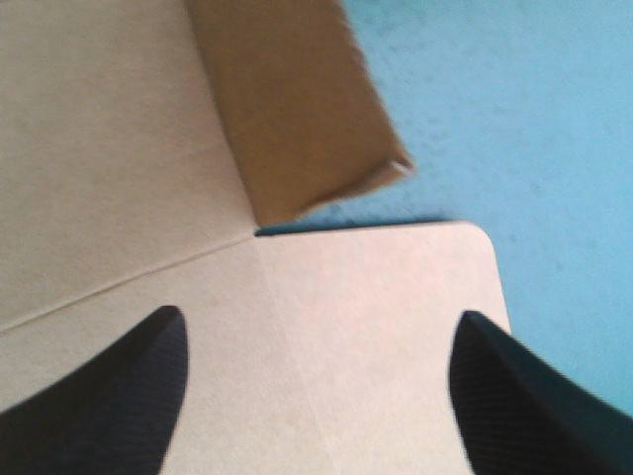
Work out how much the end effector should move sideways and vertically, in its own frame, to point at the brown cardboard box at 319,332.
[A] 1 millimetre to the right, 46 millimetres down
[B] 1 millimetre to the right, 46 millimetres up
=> A
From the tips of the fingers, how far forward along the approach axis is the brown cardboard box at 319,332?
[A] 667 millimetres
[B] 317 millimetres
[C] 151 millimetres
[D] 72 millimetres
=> D
